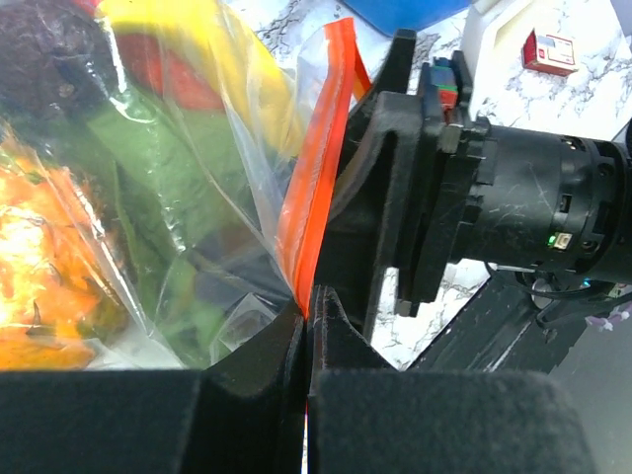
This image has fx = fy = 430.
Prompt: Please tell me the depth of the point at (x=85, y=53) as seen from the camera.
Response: Around 21.8 cm.

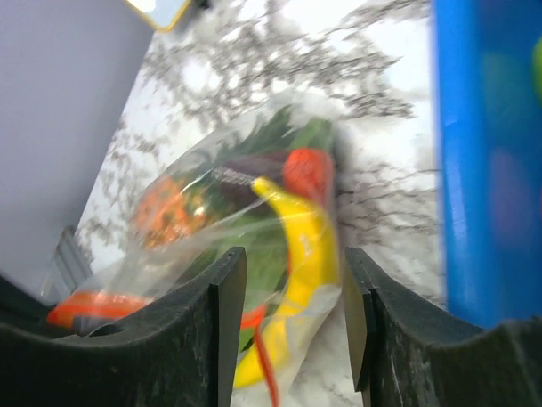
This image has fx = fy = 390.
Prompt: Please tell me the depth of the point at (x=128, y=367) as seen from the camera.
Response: Around 5.4 cm.

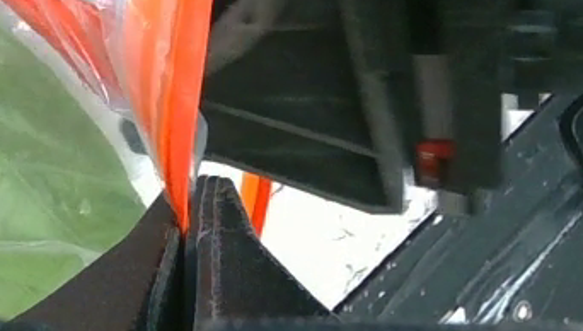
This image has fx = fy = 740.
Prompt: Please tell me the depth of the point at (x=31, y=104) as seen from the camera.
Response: Around 21.5 cm.

